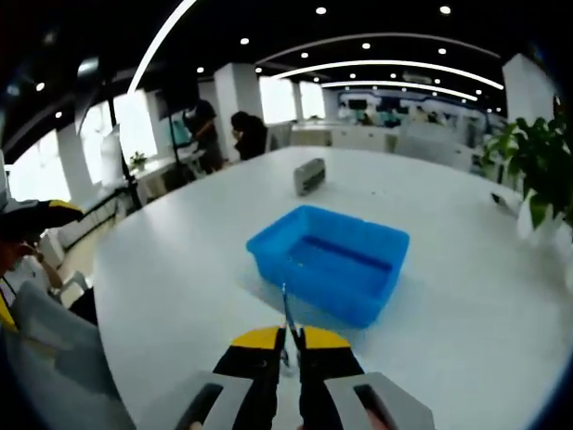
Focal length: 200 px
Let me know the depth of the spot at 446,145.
I'd estimate 114.0 centimetres.
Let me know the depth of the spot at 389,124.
I'd estimate 439.2 centimetres.
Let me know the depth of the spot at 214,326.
I'd estimate 18.6 centimetres.
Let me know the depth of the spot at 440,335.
I'd estimate 13.0 centimetres.
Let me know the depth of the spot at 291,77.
I'd estimate 502.0 centimetres.
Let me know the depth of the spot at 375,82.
I'd estimate 441.9 centimetres.
